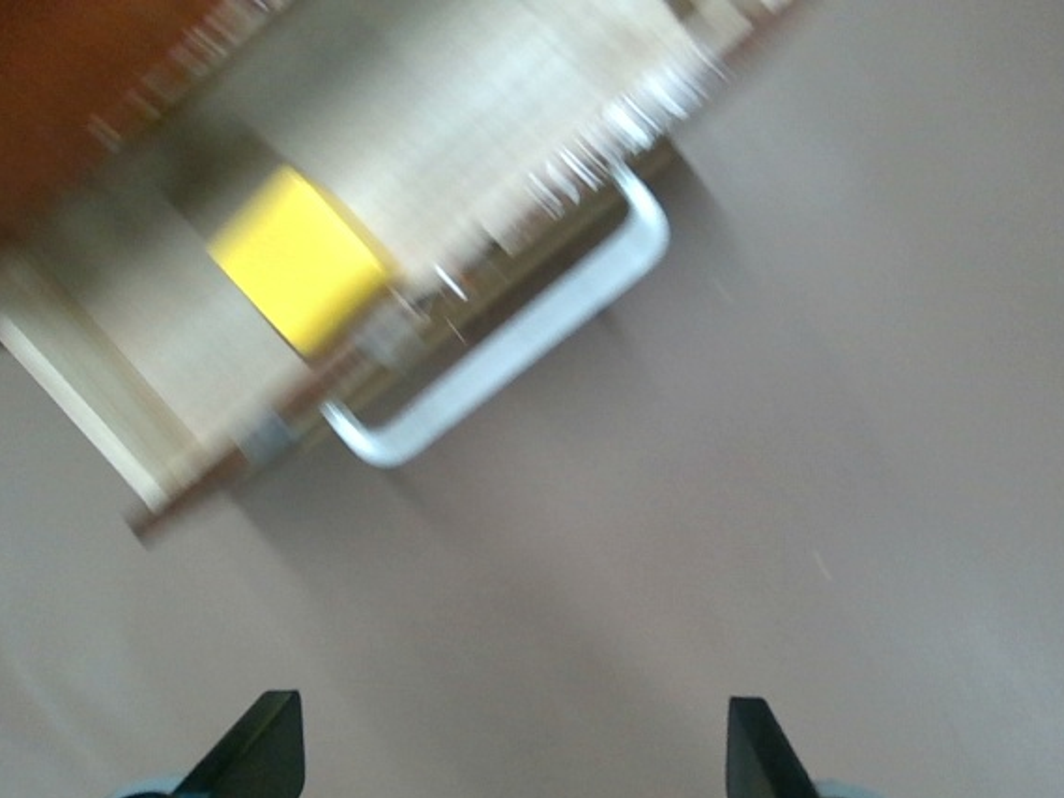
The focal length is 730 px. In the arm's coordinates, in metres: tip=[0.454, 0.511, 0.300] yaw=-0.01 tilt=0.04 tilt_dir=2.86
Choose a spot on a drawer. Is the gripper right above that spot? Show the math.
Drawer: pixel (475, 129)
Going straight down, the gripper lands at: (565, 494)
Gap right in the picture: about -0.034 m
Gap up in the picture: about 0.185 m
Picture right, in the arm's axes = (cos(yaw), sin(yaw)) = (cos(-0.01), sin(-0.01)) = (1.000, -0.010)
Picture up, in the arm's axes = (-sin(yaw), cos(yaw)) = (0.010, 1.000)
Move = gap right * picture right + gap up * picture up = -0.034 * (1.000, -0.010) + 0.185 * (0.010, 1.000) = (-0.032, 0.185) m
Target = tip + move = (0.454, 0.511) + (-0.032, 0.185) = (0.422, 0.696) m
Length of the move = sqrt((-0.032)^2 + 0.185^2) = 0.188 m
Lined up (within 0.02 m)? 0.188 >= 0.02, so no
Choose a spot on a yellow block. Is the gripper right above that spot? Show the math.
Yellow block: pixel (296, 251)
Going straight down, the gripper lands at: (565, 494)
Gap right in the picture: about -0.099 m
Gap up in the picture: about 0.126 m
Picture right, in the arm's axes = (cos(yaw), sin(yaw)) = (cos(-0.01), sin(-0.01)) = (1.000, -0.010)
Picture up, in the arm's axes = (-sin(yaw), cos(yaw)) = (0.010, 1.000)
Move = gap right * picture right + gap up * picture up = -0.099 * (1.000, -0.010) + 0.126 * (0.010, 1.000) = (-0.098, 0.127) m
Target = tip + move = (0.454, 0.511) + (-0.098, 0.127) = (0.356, 0.638) m
Length of the move = sqrt((-0.098)^2 + 0.127^2) = 0.160 m
Lined up (within 0.02 m)? 0.160 >= 0.02, so no
